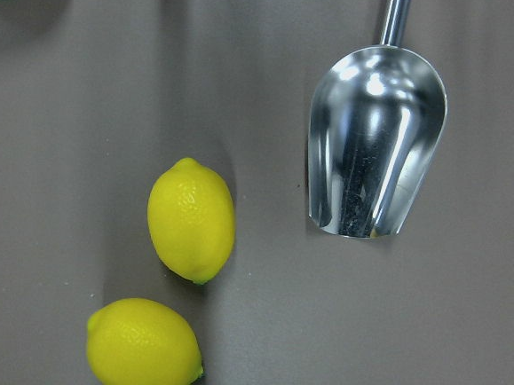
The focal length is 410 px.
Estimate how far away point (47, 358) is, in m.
0.347
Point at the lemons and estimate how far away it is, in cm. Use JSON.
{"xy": [191, 231], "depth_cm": 28.0}
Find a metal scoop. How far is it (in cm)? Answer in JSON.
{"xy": [376, 136], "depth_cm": 31.4}
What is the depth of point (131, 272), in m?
0.346
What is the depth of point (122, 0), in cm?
35.4
